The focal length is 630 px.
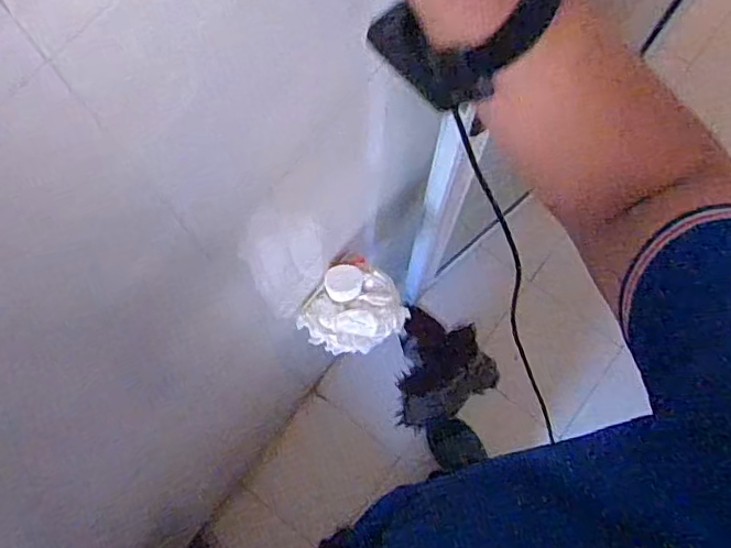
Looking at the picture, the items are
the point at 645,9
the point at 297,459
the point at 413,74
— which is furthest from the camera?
the point at 297,459

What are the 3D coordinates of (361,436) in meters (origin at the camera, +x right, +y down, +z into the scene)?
(-0.011, 0.448, 1.737)

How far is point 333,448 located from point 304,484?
120mm

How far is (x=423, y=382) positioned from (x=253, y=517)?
567mm

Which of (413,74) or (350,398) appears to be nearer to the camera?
(413,74)

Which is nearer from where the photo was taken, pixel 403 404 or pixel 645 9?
pixel 645 9

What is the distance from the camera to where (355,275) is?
3.287ft

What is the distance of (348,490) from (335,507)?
57 mm

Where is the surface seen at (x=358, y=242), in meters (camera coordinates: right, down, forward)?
(-0.017, -0.075, 1.502)

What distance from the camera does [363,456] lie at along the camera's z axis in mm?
1733

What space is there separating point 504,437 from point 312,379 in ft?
1.82

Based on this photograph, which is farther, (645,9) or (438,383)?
(438,383)

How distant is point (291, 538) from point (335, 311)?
0.89 metres

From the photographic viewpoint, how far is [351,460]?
172.9 cm

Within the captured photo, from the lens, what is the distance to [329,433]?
67.86 inches

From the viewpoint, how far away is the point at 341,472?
5.631 feet

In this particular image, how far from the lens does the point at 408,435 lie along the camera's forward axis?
5.745ft

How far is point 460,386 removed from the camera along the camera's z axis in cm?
175.4

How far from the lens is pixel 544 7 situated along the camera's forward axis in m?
0.32

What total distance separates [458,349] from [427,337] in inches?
3.62

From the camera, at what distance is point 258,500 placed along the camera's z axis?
161.4 centimetres

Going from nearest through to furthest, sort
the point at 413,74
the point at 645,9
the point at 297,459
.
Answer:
the point at 413,74 < the point at 645,9 < the point at 297,459

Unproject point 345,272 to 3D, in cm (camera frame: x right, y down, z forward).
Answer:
(-3.2, -0.3, 100.1)
